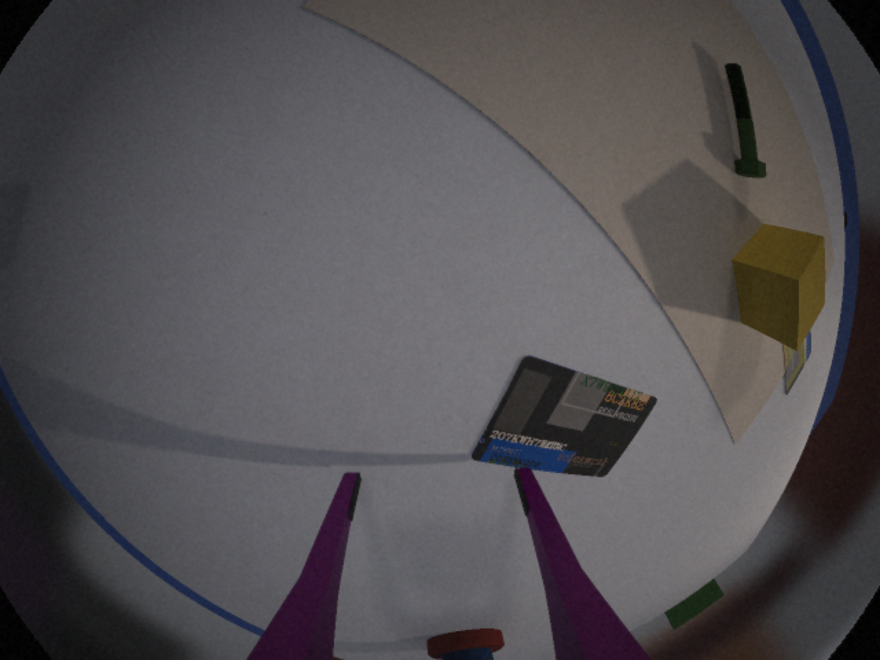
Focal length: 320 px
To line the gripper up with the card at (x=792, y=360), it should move 300 mm right and 25 mm up.
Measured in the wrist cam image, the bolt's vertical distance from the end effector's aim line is 149 mm up.
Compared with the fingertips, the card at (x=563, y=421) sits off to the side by 56 mm right.
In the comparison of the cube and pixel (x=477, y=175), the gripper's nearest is pixel (x=477, y=175).
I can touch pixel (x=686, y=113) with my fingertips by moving 109 mm right, 159 mm up and 16 mm forward.
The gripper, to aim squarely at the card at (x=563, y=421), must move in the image up.
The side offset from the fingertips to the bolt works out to 148 mm right.
